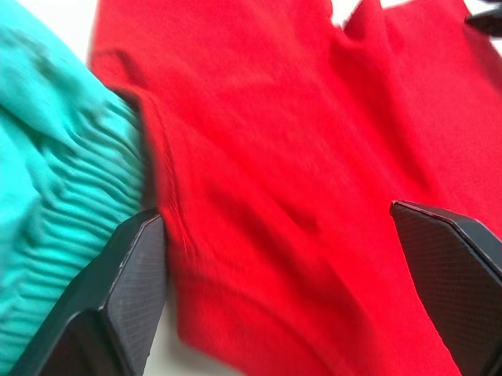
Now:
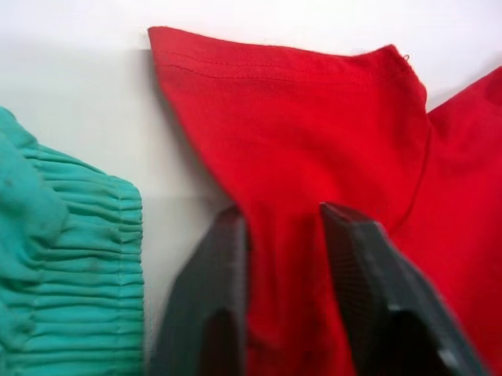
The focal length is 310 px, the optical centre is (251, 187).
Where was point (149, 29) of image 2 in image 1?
out of view
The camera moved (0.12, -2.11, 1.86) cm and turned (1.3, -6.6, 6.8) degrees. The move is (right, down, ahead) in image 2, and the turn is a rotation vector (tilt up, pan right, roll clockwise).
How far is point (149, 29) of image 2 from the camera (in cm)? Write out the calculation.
Same point in image 1: out of view, so can't triangulate
Depth by eye ≈ 11.8 cm
